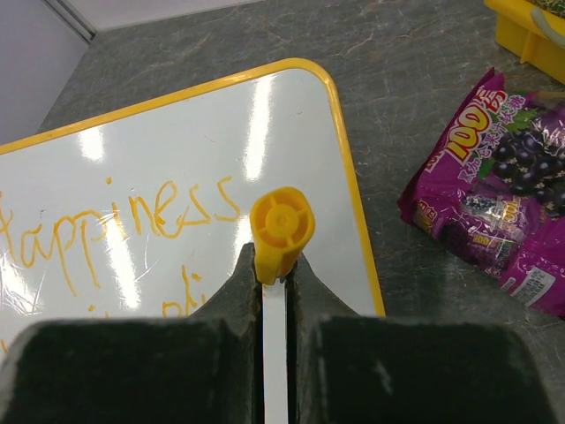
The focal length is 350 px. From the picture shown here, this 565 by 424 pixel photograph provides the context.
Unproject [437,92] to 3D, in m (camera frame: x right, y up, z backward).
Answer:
(0.163, 0.125, -0.356)

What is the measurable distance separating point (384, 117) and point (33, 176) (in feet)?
1.05

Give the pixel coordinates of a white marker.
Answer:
(275,353)

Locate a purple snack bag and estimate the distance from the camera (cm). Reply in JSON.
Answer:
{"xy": [503, 203], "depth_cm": 22.8}

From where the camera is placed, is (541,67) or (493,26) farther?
(493,26)

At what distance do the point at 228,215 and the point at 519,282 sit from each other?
194 millimetres

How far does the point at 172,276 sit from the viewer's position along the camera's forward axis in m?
0.23

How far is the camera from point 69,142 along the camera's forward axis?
23.0 centimetres

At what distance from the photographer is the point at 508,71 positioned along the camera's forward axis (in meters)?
0.33

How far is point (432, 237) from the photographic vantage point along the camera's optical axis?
0.898 ft

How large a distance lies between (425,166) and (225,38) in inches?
16.42

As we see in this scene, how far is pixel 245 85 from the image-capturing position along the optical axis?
20.2 cm

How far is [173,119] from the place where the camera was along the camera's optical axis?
215mm

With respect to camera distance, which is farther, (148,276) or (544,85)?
(544,85)

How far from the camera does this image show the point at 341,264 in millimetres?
208

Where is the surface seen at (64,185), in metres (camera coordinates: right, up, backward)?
(-0.151, 0.019, -0.238)

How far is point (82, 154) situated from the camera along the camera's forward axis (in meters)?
0.23

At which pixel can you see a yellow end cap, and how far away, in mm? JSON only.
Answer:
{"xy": [282, 228], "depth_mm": 69}

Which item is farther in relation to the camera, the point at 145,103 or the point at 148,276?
the point at 148,276

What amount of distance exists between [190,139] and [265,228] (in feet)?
0.53
